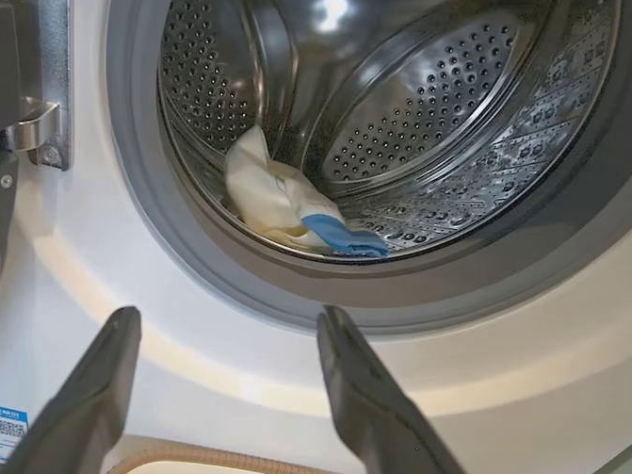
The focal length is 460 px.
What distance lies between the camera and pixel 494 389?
1.285 feet

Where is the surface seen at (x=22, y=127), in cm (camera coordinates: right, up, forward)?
(-15.2, 5.8, 21.8)

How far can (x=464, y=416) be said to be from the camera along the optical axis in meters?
0.397

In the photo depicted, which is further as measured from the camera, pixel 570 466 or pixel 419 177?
pixel 419 177

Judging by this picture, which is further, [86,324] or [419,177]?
[419,177]

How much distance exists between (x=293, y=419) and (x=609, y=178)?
28.9 centimetres

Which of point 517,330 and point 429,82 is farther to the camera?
point 429,82

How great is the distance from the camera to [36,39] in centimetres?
21.9

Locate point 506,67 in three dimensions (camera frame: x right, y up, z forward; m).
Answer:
(0.224, 0.203, 0.604)

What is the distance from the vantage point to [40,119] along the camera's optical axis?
0.229 meters

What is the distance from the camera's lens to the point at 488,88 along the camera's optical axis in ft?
2.025

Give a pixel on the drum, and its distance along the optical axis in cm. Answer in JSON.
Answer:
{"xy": [429, 102], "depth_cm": 62.5}

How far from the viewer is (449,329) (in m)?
0.363

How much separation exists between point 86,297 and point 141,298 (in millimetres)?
41

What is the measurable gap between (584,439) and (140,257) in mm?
397

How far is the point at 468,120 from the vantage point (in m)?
0.635

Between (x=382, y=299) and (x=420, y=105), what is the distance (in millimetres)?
348

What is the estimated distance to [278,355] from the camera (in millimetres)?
373
